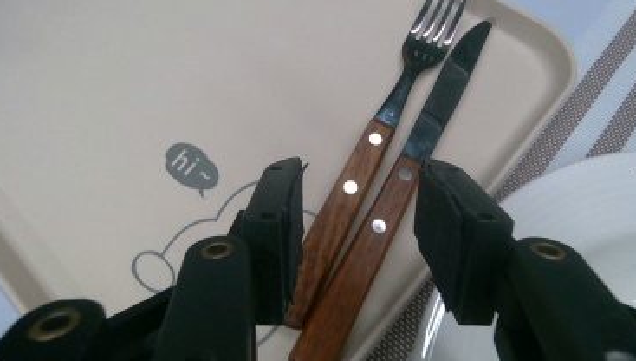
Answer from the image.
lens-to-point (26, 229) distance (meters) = 0.172
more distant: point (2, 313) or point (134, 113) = point (134, 113)
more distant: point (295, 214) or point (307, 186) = point (307, 186)
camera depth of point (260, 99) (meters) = 0.196
